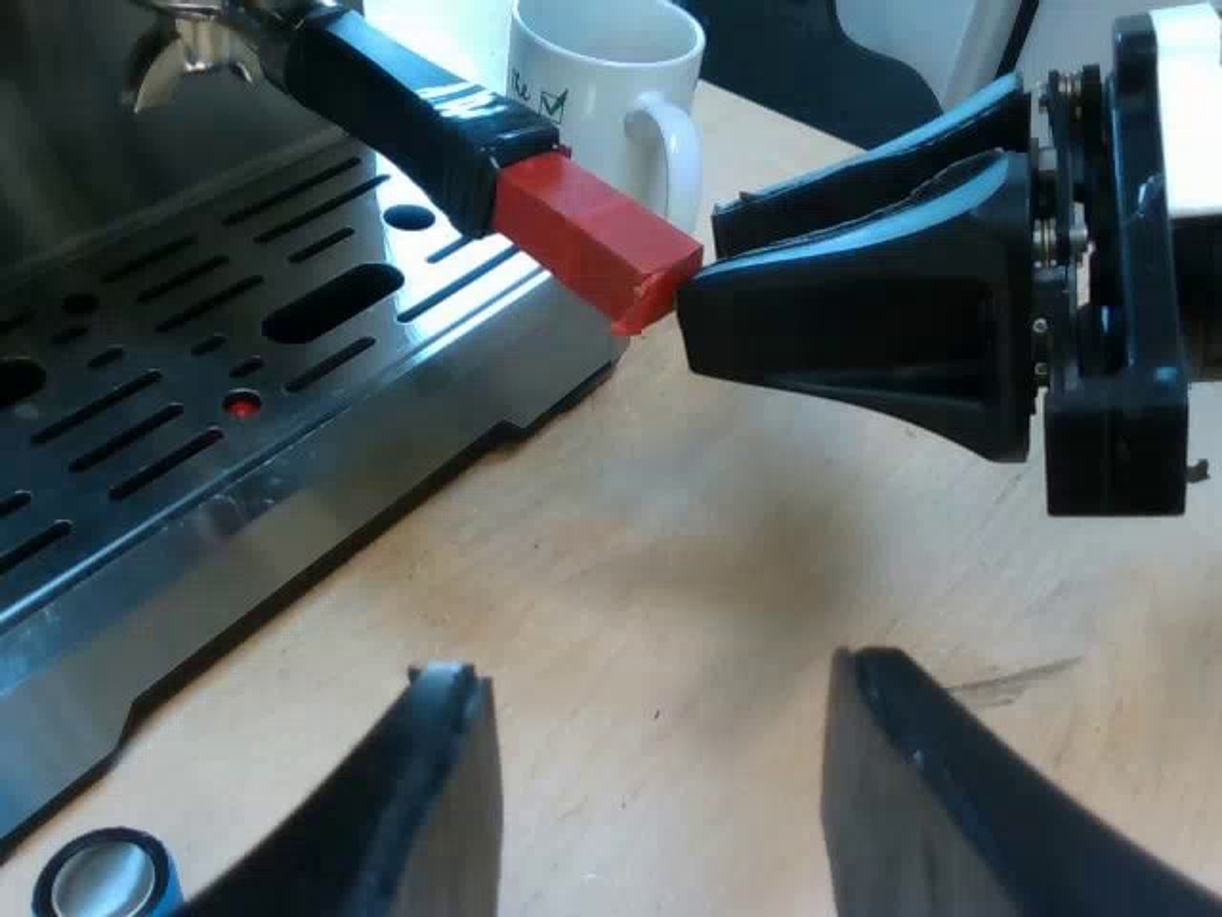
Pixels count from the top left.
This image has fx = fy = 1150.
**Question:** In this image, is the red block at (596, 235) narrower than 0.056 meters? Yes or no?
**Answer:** Yes.

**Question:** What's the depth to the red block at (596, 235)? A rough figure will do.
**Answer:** About 25 centimeters.

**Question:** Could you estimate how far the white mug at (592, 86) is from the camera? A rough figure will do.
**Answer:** About 46 centimeters.

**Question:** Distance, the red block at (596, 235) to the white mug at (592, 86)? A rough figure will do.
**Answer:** About 23 centimeters.

